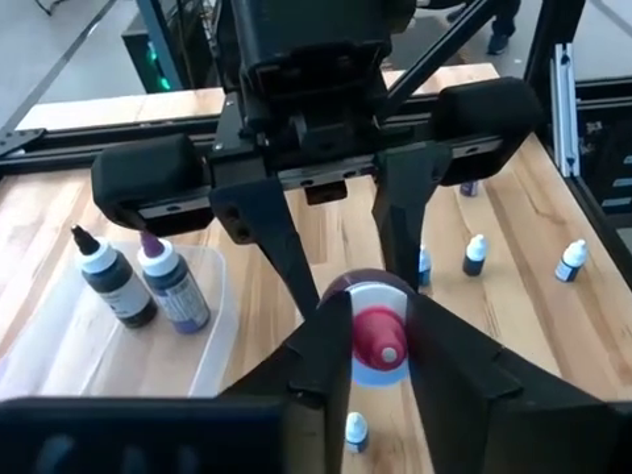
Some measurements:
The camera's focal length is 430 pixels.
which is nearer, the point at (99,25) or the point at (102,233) The point at (102,233).
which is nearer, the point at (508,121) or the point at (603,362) The point at (508,121).
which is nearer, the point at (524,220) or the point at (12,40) The point at (524,220).
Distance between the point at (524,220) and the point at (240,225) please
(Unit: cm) ~38.8 centimeters.
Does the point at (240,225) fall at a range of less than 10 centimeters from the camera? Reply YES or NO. NO.
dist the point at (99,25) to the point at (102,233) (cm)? ~357.7 centimeters.
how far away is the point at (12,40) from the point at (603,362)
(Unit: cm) ~419.9 centimeters.
